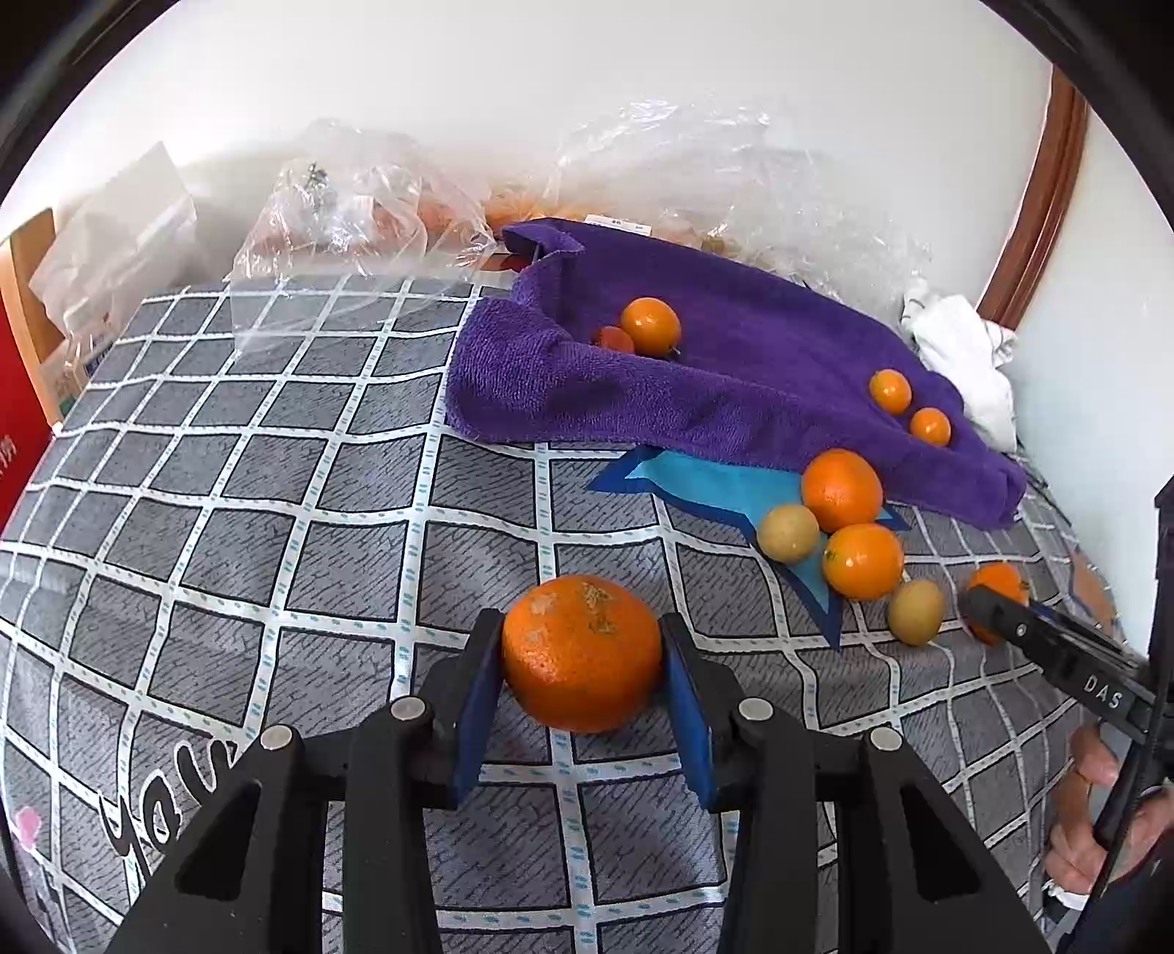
Suppose the image were accidentally flipped top-to-bottom. On which side of centre would the cloth at <776, 402> then be, right or left?
=> right
Which vertical edge of the frame is the closest one to the cloth at <776, 402>, right or left?
=> right
